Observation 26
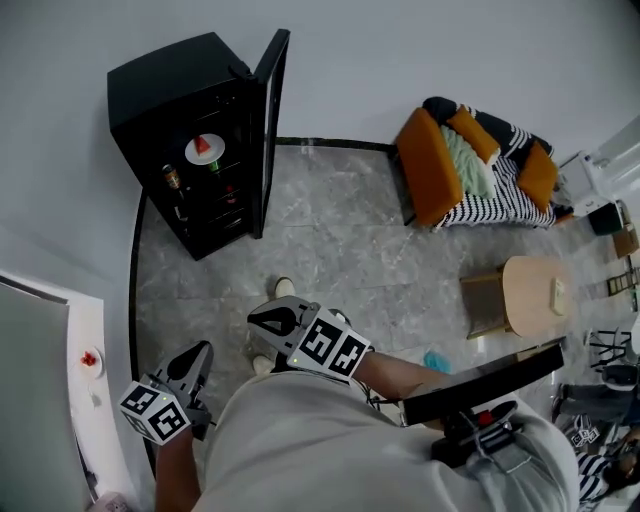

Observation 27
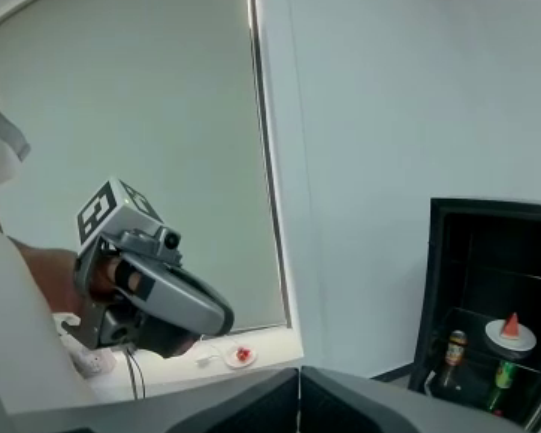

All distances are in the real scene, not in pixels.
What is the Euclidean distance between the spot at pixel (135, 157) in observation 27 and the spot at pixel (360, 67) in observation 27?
approximately 0.946 metres
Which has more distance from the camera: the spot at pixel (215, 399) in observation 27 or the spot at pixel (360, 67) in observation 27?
the spot at pixel (360, 67) in observation 27
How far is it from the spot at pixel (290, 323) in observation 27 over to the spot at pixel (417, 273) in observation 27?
approximately 0.651 metres
